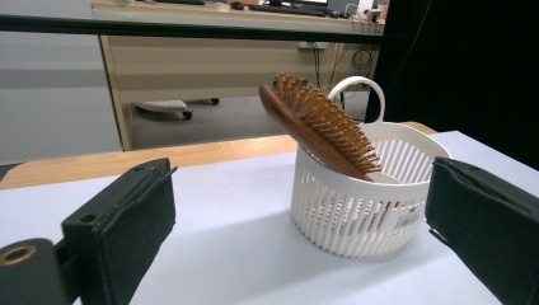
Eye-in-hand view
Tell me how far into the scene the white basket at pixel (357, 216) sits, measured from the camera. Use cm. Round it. around 25 centimetres
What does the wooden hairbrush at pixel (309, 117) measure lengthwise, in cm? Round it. around 11 centimetres
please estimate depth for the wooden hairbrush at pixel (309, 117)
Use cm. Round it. around 20 centimetres
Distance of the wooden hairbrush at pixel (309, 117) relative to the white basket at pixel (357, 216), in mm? around 107 millimetres
